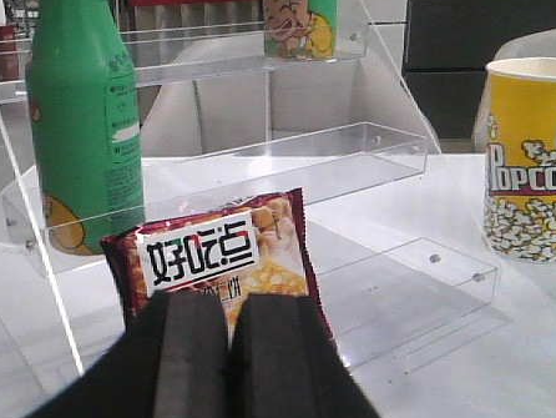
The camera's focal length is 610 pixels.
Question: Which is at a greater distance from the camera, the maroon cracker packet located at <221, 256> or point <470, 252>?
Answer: Point <470, 252>

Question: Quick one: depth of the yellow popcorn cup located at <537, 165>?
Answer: 56.5 centimetres

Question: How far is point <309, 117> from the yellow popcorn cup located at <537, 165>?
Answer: 55.3 centimetres

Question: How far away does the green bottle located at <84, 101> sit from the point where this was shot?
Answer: 34.6 centimetres

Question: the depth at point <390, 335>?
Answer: 48.5 centimetres

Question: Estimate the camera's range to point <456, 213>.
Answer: 72.1 centimetres

